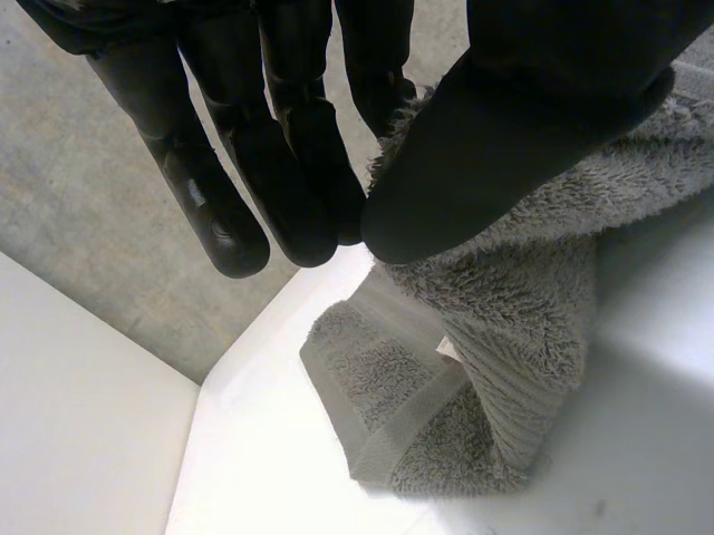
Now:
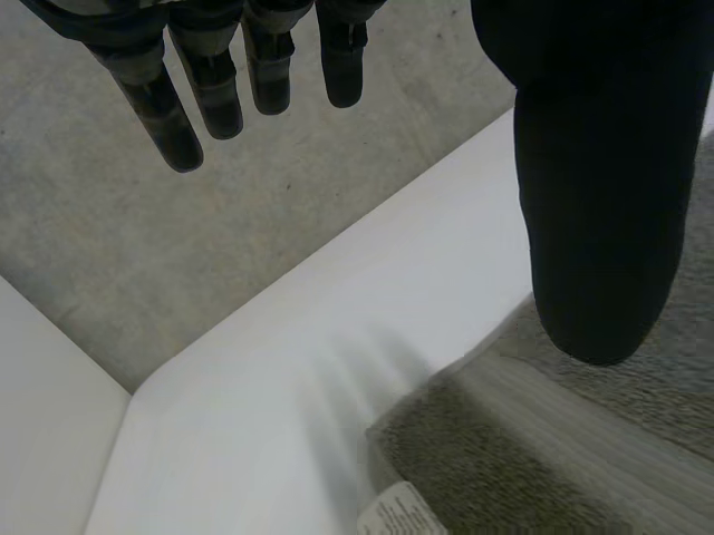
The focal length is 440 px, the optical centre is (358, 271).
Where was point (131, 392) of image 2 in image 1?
[199, 384]
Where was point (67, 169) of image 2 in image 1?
[107, 202]
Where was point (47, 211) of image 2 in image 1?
[99, 241]
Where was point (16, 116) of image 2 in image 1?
[58, 167]
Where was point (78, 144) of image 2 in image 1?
[111, 178]
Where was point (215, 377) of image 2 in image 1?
[261, 355]
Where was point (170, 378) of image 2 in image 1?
[227, 365]
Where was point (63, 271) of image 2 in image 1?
[122, 289]
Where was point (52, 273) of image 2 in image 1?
[115, 293]
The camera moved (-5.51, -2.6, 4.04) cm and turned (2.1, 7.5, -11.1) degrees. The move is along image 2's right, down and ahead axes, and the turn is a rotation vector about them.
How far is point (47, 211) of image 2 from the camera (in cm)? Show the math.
Match in image 1: (99, 241)
Lens distortion: small
Without the rotation = (99, 241) rotated by (-2.1, -7.5, 11.1) degrees = (27, 196)
Disparity in x = 27 - 47 = -20 px
Pixels from centre = 27 - 358 = -331 px
Depth = (focal length × move right - pixels from centre × move ahead) / disparity = (440 × (-5.51) - (-331) × 4.04) / (-20) = (-2424.4 - (-1337.24)) / (-20) = -1087.16 / (-20) = 54.4 cm
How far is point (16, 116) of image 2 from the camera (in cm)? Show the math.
Match in image 1: (58, 167)
Lens distortion: small
Without the rotation = (58, 167) rotated by (-2.1, -7.5, 11.1) degrees = (-3, 107)
Disparity in x = -3 - 16 = -19 px
Pixels from centre = -3 - 358 = -361 px
Depth = (focal length × move right - pixels from centre × move ahead) / disparity = (440 × (-5.51) - (-361) × 4.04) / (-19) = (-2424.4 - (-1458.44)) / (-19) = -965.96 / (-19) = 50.8 cm
